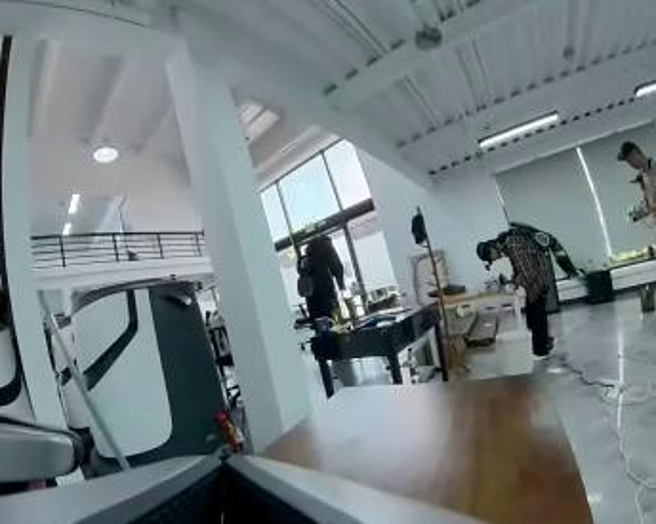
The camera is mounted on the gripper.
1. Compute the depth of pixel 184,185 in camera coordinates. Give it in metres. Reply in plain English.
Seen from the camera, pixel 184,185 lies at a depth of 7.144 m.
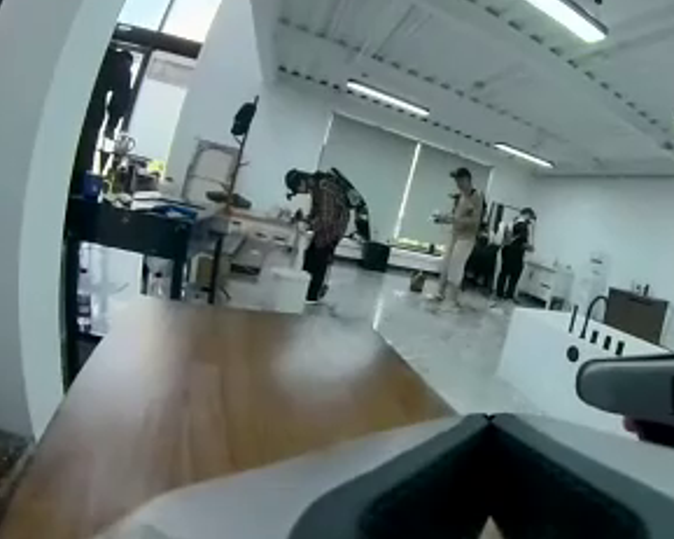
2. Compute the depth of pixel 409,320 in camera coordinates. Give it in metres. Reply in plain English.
Seen from the camera, pixel 409,320 lies at a depth of 3.568 m.
